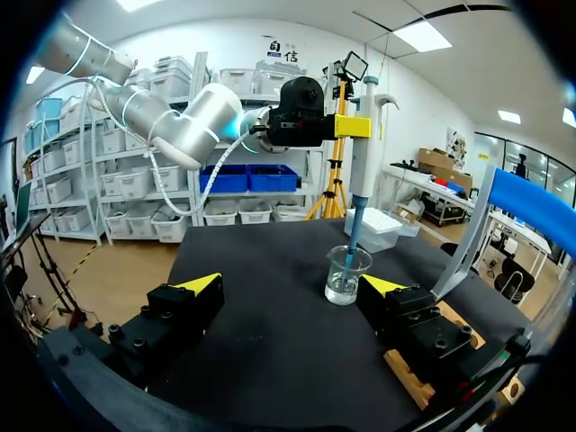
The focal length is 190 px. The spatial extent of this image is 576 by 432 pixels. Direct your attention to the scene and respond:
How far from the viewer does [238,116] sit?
34.3cm

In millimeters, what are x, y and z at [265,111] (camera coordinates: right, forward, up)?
(-46, 305, 177)

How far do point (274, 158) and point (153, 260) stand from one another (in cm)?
166.7

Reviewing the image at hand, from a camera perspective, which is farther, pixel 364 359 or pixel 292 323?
pixel 292 323

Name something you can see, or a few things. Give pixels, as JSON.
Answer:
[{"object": "beaker", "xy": [350, 275]}]

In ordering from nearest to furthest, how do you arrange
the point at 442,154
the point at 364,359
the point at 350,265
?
the point at 364,359, the point at 350,265, the point at 442,154

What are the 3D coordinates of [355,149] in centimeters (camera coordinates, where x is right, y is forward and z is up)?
(7.4, 20.5, 7.0)

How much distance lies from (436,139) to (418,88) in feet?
3.538

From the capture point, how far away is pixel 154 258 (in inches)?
53.32

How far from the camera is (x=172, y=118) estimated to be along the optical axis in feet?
0.910

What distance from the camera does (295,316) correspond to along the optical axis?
9.90 inches

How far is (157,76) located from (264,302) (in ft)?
6.098

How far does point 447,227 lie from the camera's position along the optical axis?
2.444 m

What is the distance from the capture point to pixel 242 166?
1967 millimetres

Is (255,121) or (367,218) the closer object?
(255,121)

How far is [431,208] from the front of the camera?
8.423ft

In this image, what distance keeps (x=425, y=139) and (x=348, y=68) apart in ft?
8.047

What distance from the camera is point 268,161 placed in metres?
2.100
